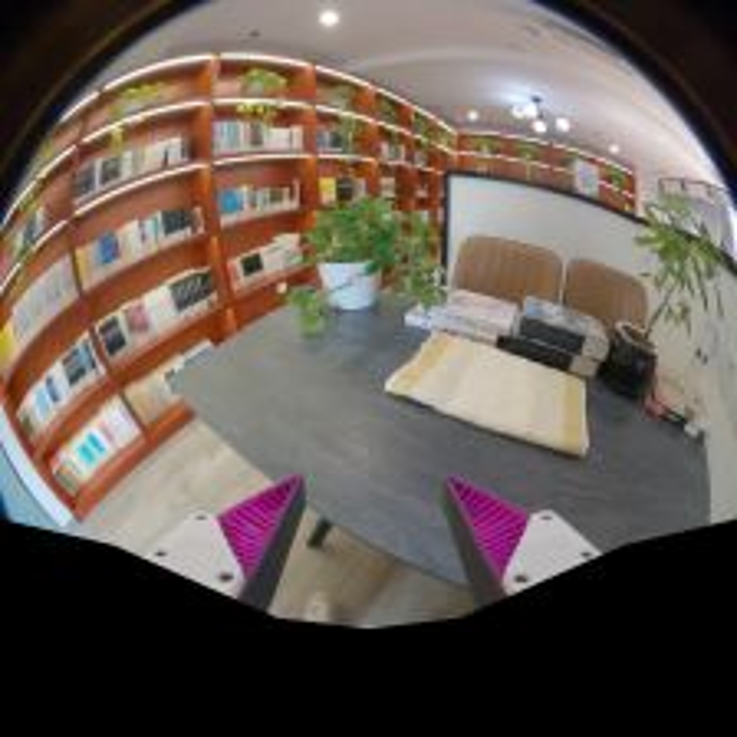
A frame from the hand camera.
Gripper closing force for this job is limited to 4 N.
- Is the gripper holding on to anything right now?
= No, its jaws are open and empty.
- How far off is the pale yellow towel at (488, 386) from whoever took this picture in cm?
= 43.9
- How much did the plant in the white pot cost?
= Can't tell from the photo
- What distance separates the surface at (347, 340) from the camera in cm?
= 60.1
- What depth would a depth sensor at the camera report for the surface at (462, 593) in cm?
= 70.8
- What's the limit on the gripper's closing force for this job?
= 4 N
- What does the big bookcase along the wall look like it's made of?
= Reddish-brown wood
